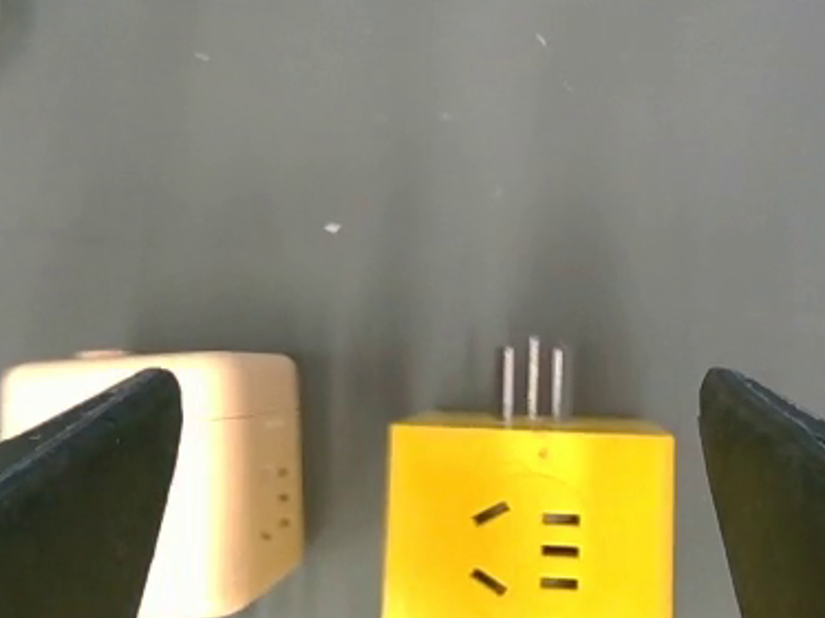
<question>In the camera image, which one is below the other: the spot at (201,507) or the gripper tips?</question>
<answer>The spot at (201,507).</answer>
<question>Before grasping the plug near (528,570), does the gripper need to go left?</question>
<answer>No.</answer>
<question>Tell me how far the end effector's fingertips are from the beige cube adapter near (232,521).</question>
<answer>72 millimetres.</answer>
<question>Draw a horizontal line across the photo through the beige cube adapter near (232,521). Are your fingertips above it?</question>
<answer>Yes.</answer>
